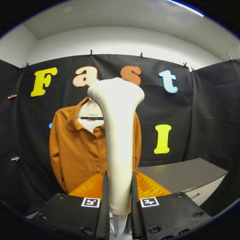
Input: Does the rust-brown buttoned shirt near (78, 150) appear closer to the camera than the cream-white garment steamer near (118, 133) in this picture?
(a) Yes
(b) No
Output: b
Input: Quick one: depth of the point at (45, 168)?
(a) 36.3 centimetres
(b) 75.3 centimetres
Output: b
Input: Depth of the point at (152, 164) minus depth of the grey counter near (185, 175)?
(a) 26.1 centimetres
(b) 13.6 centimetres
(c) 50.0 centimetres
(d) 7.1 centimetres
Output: c
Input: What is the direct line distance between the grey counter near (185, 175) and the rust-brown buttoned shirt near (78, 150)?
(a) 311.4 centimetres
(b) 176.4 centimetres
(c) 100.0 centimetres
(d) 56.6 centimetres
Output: d
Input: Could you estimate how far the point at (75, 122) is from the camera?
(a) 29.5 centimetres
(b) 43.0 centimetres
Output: b
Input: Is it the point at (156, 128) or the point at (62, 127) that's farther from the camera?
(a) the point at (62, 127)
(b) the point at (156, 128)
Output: b
